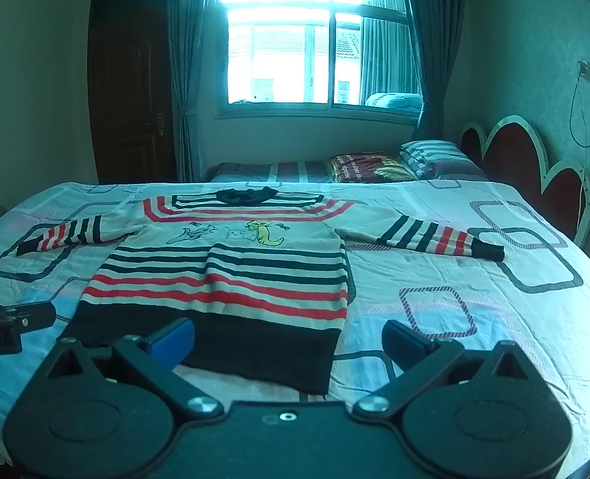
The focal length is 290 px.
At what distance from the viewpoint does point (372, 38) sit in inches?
89.15

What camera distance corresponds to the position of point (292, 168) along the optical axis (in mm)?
2063

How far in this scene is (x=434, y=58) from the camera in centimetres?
176.5

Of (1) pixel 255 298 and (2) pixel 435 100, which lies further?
(2) pixel 435 100

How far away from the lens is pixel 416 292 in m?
0.429

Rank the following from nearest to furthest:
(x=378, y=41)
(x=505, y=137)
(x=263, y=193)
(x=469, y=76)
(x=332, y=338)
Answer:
(x=332, y=338), (x=263, y=193), (x=505, y=137), (x=469, y=76), (x=378, y=41)

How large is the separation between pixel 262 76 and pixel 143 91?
3.192ft

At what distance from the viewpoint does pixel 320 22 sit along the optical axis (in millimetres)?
1868

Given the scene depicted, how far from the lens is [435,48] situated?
172.3cm

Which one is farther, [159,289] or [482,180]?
[482,180]

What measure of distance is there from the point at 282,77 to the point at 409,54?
1328mm

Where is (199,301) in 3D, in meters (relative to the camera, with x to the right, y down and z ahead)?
(-0.135, 0.087, 0.391)

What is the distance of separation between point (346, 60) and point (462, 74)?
101.2 centimetres

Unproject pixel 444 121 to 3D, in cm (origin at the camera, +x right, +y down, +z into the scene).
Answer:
(122.7, -99.0, 203.6)

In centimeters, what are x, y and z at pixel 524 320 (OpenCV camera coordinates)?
(37.0, 12.5, 34.8)

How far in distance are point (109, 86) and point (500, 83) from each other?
3029 millimetres

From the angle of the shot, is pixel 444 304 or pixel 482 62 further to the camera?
pixel 482 62

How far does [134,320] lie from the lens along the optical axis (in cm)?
35.5

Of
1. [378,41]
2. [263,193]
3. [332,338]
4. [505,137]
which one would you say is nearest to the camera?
[332,338]

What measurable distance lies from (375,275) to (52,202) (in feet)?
3.306

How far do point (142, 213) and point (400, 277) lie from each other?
0.609m

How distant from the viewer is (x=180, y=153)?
2.105 m

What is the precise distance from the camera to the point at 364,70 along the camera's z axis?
2.383m
